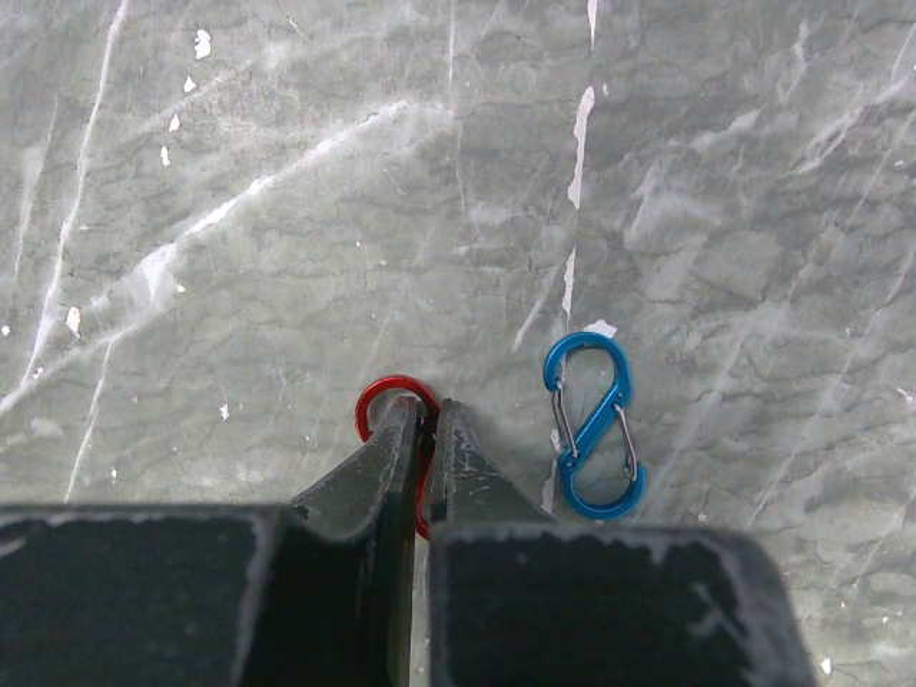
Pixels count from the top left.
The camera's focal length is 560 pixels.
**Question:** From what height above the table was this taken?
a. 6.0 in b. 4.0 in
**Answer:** a

